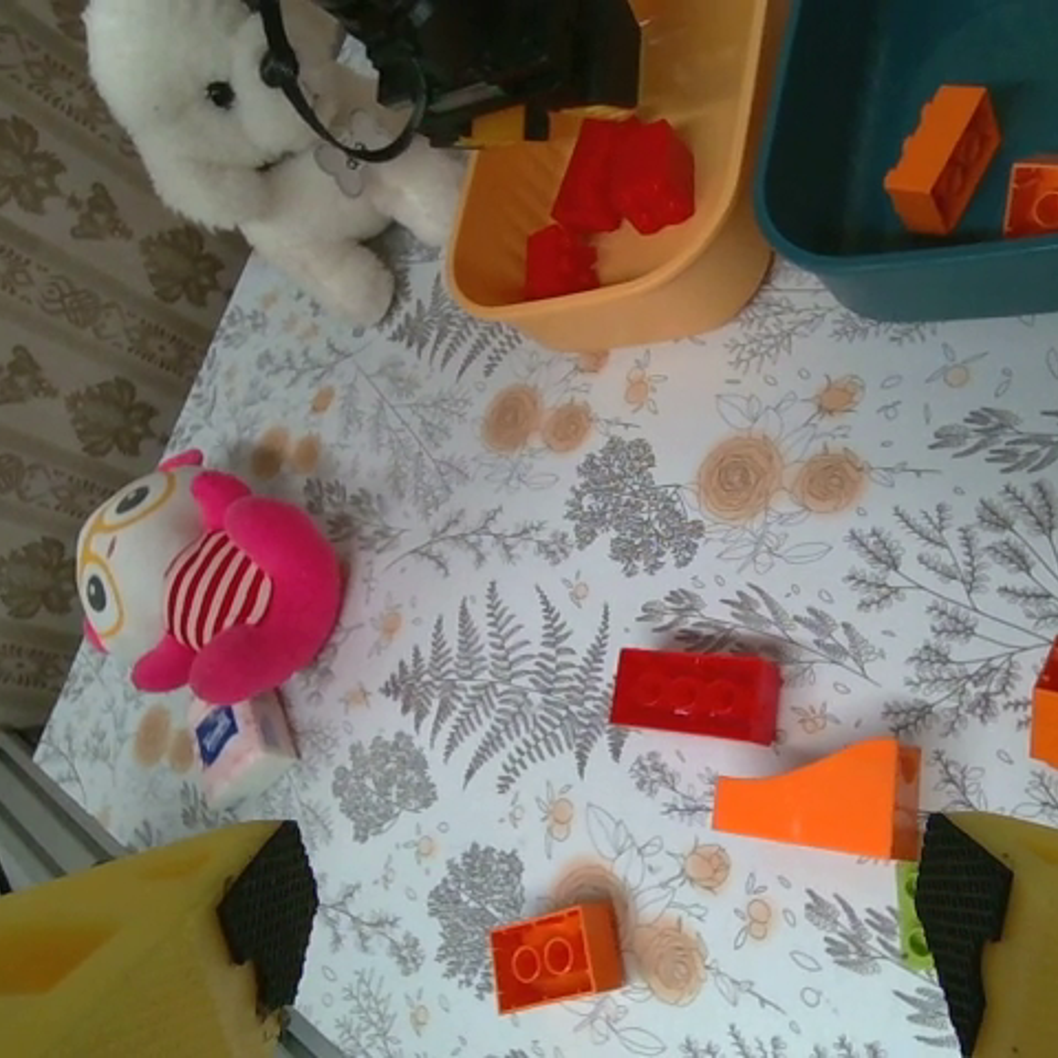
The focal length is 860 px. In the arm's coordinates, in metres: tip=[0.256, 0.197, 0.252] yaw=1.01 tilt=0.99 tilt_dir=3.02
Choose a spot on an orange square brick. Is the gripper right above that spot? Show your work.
Orange square brick: pixel (944, 159)
Going straight down, the gripper lands at: (1013, 887)
Error right in the image ≈ 0.034 m (as if seen from straight overhead; perspective puts the point's pixel left of the landing spot)
Error up in the image ≈ 0.260 m
Image right, in the arm's axes = (cos(yaw), sin(yaw)) = (cos(1.01), sin(1.01)) = (0.532, 0.847)
Image up, in the arm's axes = (-sin(yaw), cos(yaw)) = (-0.847, 0.532)
Move = error right * image right + error up * image up = 0.034 * (0.532, 0.847) + 0.260 * (-0.847, 0.532) = (-0.202, 0.167) m
New position = tip + move = (0.256, 0.197) + (-0.202, 0.167) = (0.054, 0.364) m
Distance to move = sqrt((-0.202)^2 + 0.167^2) = 0.262 m
Lined up (within 0.02 m)? 0.262 >= 0.02, so no
